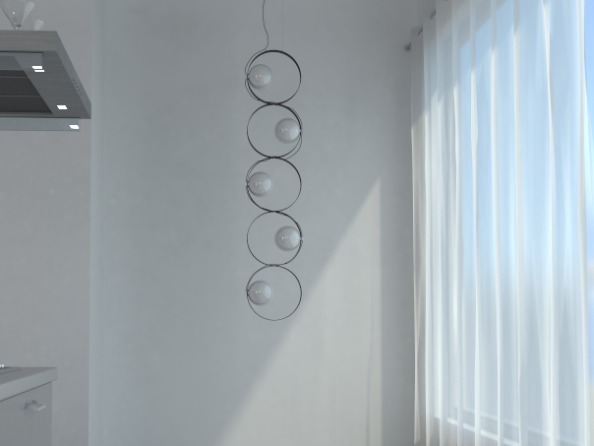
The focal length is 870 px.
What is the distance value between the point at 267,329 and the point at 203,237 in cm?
78

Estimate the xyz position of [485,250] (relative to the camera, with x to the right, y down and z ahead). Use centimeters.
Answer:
(97, 15, 458)

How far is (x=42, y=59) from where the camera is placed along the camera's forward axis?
9.78 feet

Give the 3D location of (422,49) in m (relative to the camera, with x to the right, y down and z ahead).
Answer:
(0.84, -1.16, 6.01)

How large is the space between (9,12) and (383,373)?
382 centimetres

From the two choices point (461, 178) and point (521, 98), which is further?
point (461, 178)

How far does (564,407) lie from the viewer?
3.54 metres

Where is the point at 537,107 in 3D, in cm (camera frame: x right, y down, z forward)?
(106, -50, 397)

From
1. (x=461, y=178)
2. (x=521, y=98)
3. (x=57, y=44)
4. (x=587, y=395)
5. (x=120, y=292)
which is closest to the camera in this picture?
(x=57, y=44)

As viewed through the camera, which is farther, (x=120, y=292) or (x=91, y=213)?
(x=120, y=292)

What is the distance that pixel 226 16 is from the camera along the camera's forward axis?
627 centimetres

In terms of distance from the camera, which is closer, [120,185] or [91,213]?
[91,213]

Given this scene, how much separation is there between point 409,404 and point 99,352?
2.17 metres

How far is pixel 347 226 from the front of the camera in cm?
619

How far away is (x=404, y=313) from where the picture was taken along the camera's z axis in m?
6.16

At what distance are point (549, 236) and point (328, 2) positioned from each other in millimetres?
3117

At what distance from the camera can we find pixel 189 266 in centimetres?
603

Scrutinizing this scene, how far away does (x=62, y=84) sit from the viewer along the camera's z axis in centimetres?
337

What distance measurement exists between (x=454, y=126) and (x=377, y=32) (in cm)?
142

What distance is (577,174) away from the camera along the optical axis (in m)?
3.57

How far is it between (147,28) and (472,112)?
2580 mm

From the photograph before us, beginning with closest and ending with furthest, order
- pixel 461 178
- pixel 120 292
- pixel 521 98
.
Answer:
pixel 521 98 → pixel 461 178 → pixel 120 292

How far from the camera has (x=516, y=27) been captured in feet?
13.5
